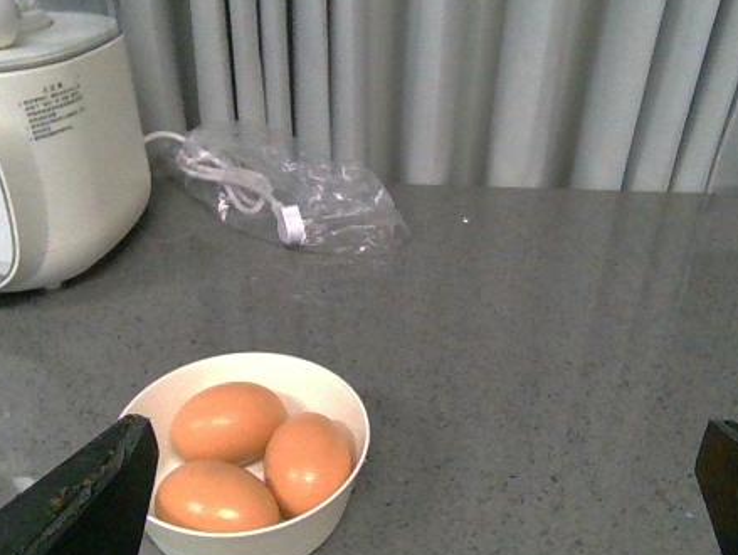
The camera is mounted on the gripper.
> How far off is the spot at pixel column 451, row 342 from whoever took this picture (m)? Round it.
That's 0.46 meters.
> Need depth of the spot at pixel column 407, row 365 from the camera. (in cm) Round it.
Maybe 43 centimeters.
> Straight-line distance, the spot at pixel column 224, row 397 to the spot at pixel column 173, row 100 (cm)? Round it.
approx 43 centimeters
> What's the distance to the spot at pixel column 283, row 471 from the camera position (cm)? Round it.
Close to 30 centimeters.
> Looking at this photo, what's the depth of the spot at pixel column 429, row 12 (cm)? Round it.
Roughly 63 centimeters from the viewpoint.
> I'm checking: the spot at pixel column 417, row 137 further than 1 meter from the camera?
no
